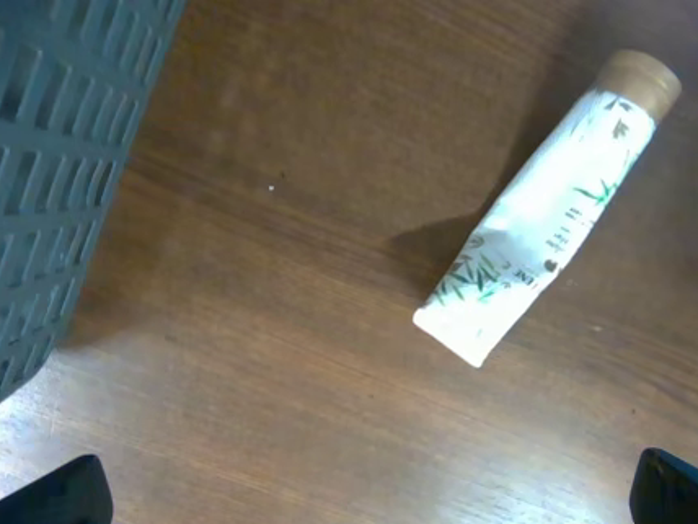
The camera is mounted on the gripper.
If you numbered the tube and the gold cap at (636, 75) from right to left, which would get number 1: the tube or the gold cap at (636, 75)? the gold cap
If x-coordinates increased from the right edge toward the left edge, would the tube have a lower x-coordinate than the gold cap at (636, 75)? no
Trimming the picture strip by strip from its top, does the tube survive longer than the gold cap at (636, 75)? yes
